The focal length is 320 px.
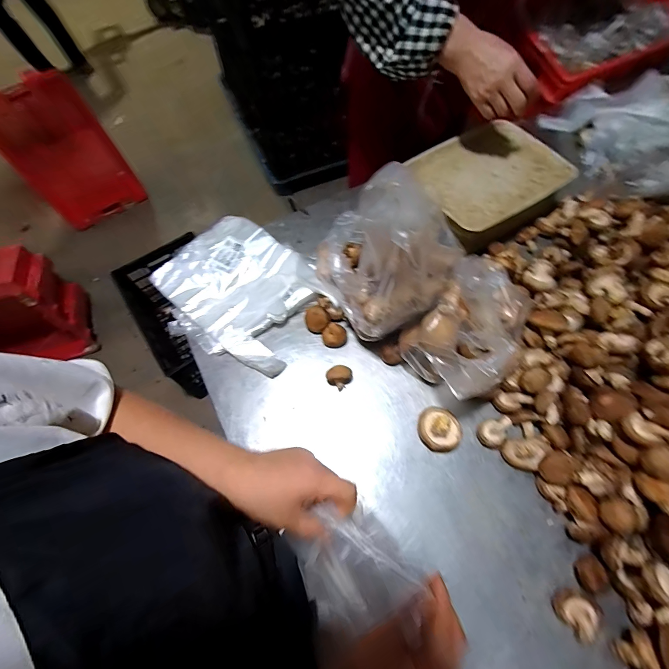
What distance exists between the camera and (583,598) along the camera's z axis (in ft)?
1.324

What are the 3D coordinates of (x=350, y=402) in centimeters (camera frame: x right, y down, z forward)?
(2.6, 11.4, 53.9)

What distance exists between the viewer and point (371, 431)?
1.717 feet

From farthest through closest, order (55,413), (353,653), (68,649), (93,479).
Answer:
(353,653)
(55,413)
(93,479)
(68,649)

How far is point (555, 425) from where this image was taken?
481mm

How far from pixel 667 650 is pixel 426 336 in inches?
16.47

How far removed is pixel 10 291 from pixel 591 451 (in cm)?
166.0

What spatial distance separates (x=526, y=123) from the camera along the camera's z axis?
84.9 centimetres

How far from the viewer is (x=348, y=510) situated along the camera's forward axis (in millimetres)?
301

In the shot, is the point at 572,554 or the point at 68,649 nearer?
the point at 68,649

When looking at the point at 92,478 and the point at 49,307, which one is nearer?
the point at 92,478

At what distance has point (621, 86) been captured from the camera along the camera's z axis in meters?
0.897

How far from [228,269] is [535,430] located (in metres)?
0.597

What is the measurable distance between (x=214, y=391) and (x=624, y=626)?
0.640 meters

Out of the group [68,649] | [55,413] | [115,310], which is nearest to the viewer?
[68,649]

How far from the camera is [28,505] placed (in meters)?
0.169

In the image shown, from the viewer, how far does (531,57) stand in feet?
2.801

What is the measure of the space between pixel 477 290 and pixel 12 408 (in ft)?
1.522

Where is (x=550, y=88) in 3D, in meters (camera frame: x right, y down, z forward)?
(0.600, -0.685, 0.896)

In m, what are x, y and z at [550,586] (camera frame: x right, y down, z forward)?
(0.289, 0.337, 0.431)

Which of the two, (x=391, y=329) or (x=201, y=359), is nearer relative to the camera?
(x=391, y=329)

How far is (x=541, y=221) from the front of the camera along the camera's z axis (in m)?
0.666

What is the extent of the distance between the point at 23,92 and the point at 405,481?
7.219 ft
